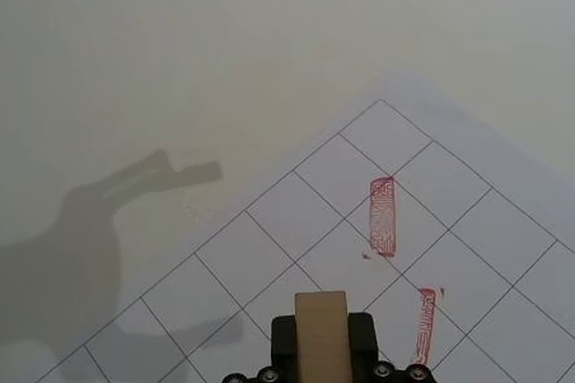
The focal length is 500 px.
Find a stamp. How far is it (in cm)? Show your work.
Position in the image: (382, 188)
Edges: (382, 178), (382, 255)
Size in the image = 255 - 178 = 77 px
True size ≈ 4.0 cm
Distance = focal length * true size / size in the image = 500 * 4.0 / 77 = 26.0 cm
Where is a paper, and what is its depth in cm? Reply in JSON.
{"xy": [571, 341], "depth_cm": 21.8}
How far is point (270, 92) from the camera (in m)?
0.284
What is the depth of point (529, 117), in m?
0.262
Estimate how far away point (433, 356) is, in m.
0.219
